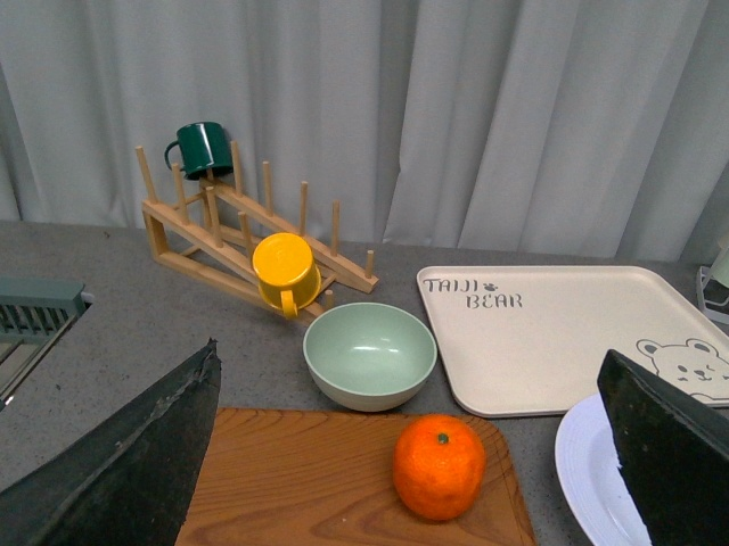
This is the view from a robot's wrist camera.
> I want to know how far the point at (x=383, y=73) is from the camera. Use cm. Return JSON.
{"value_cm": 62.1}
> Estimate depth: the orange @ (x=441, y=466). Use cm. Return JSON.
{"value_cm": 32.8}
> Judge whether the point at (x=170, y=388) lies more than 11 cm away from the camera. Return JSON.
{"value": false}
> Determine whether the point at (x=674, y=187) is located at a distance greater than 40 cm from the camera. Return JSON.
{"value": true}
